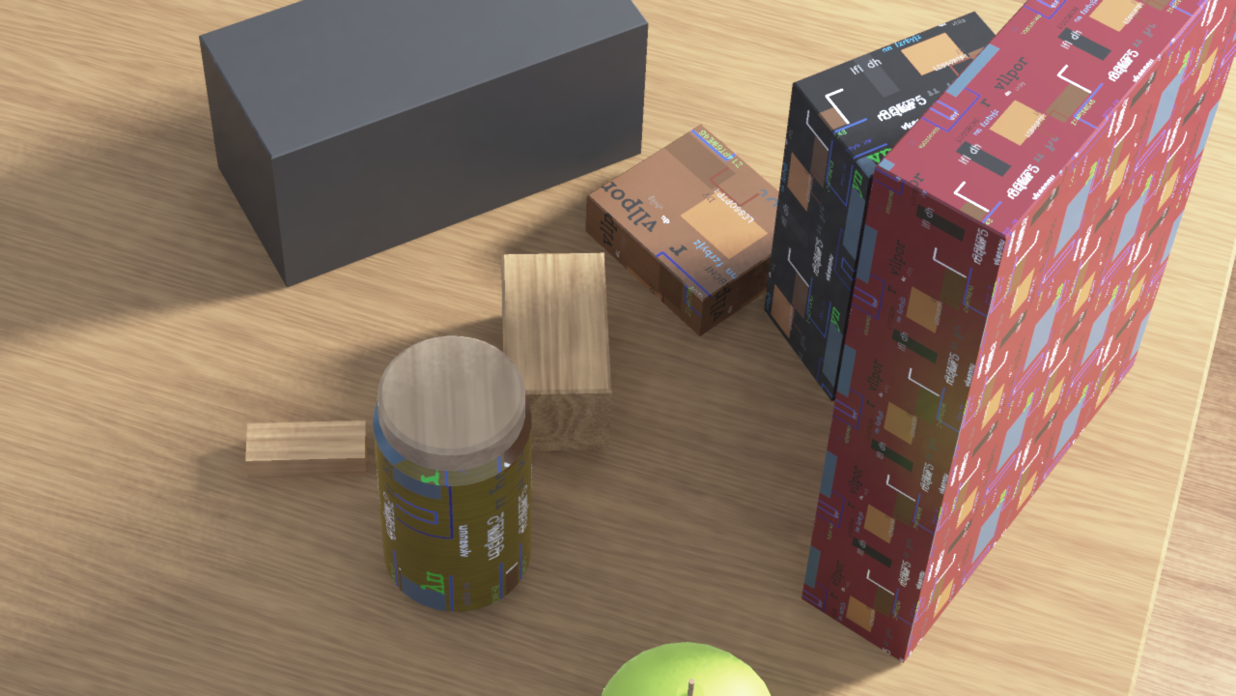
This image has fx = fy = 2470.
The real-world distance between the block at pixel [560, 345] and the box at pixel [690, 227] is approximately 10.8 cm.
The physical width of the box at pixel [690, 227] comes out to 8.9 cm.
Measured from the camera, the box at pixel [690, 227] is 118.7 cm away.
